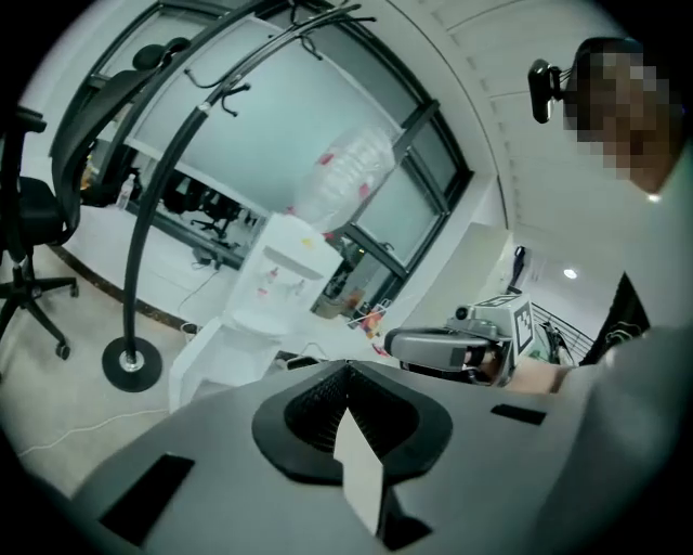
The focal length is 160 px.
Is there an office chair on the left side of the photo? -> Yes, there is a black office chair on the left side.
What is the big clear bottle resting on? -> The big clear bottle is resting on the white water dispenser.
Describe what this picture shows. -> A wide-angle view of an indoor room shows a gripper in front, a white water dispenser, a black coat stand, a black office chair by a window, and a person on the right whose face is blurred.
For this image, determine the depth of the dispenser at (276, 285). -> 0.595 m
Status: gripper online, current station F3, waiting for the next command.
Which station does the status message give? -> The status message gives station F3.
